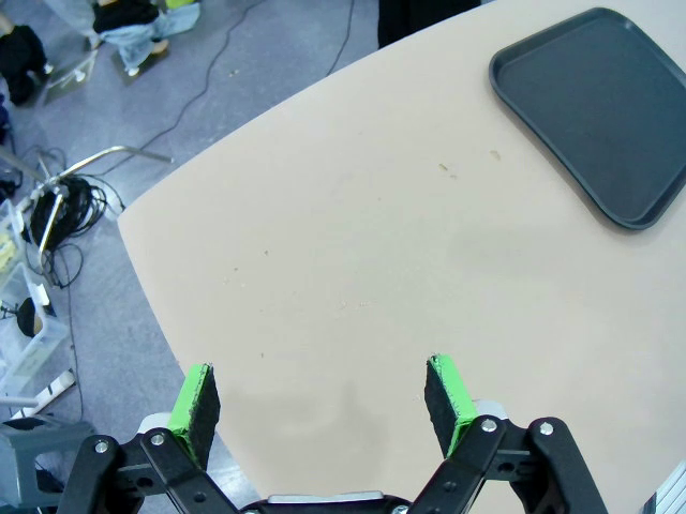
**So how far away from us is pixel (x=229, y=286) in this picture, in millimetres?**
about 365 mm

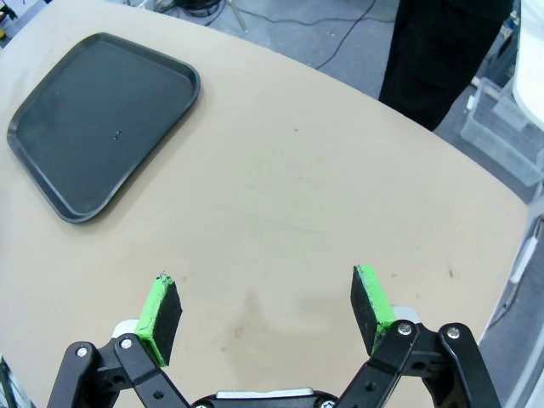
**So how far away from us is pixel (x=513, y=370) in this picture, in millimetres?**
about 936 mm

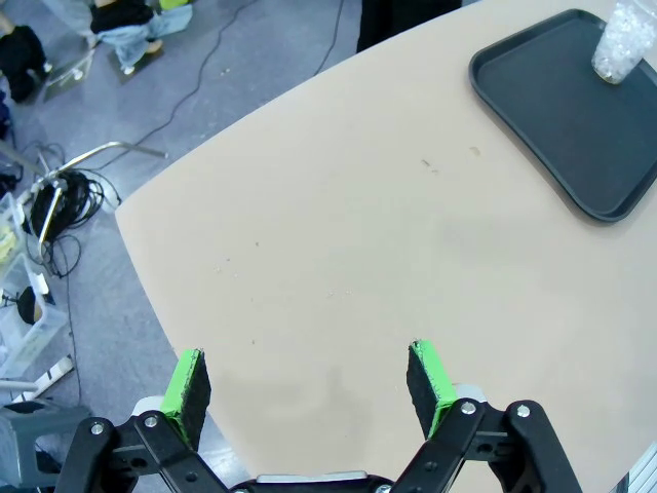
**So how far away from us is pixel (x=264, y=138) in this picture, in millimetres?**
about 403 mm

